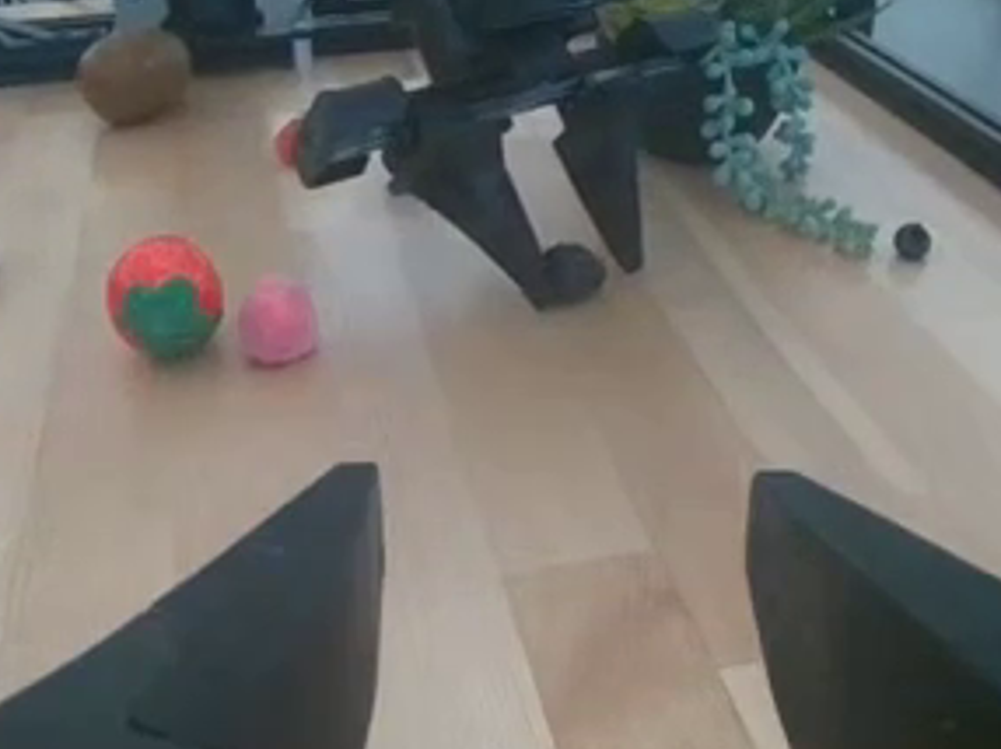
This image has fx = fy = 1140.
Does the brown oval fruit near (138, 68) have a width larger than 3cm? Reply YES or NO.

YES.

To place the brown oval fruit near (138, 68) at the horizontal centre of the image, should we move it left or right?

Right.

